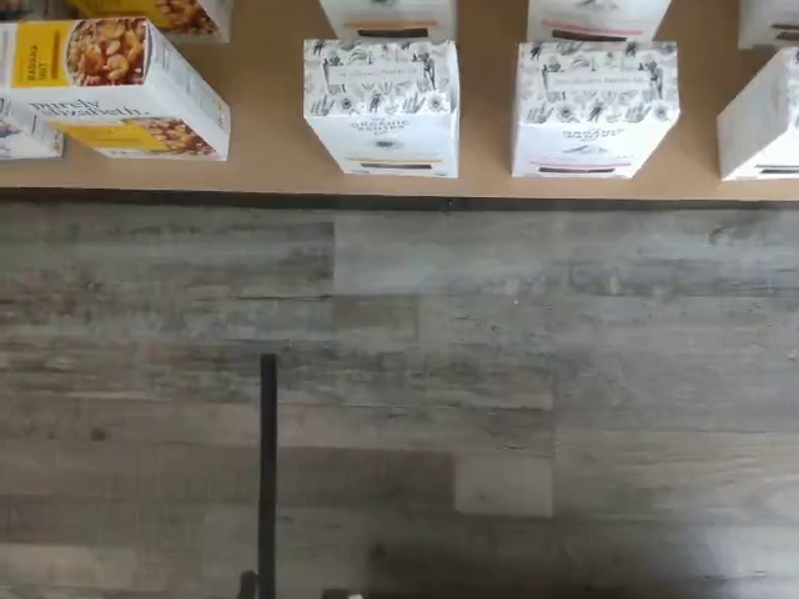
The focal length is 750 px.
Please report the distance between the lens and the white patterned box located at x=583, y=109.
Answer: 58.5 cm
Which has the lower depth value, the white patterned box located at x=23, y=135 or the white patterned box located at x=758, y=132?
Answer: The white patterned box located at x=758, y=132
